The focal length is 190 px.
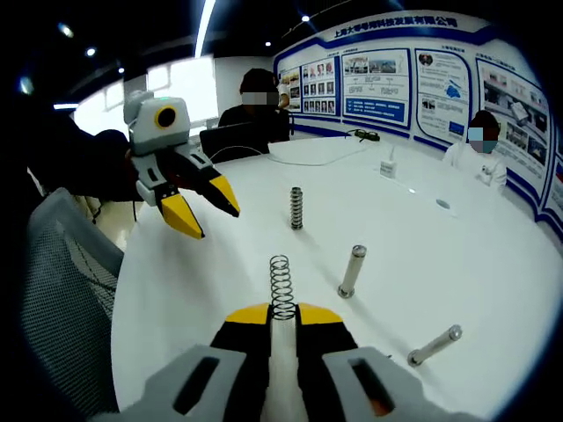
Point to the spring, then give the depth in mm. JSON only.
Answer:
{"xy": [281, 285], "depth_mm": 176}

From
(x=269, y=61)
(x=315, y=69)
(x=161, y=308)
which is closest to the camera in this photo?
(x=161, y=308)

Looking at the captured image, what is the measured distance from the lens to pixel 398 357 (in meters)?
0.097

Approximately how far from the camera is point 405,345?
10.5 centimetres

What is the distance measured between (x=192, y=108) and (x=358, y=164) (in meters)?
4.291

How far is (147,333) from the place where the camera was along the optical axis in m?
0.115

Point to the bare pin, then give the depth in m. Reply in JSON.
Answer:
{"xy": [351, 272], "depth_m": 0.142}

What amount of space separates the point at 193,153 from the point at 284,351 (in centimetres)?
22.6

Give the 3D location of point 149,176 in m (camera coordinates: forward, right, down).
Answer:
(0.148, -0.136, -0.042)

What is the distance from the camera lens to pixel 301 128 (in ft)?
11.626

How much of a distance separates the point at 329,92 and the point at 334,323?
328.1 cm

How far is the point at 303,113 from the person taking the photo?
10.859 ft

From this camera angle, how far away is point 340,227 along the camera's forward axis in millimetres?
253

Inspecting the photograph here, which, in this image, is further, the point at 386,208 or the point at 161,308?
the point at 386,208

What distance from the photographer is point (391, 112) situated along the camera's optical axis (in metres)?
1.730

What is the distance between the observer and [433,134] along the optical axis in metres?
1.356

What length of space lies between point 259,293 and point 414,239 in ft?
0.726

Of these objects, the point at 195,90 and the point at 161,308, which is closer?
the point at 161,308

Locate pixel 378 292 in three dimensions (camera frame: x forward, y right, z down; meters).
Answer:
(0.159, 0.095, 0.075)
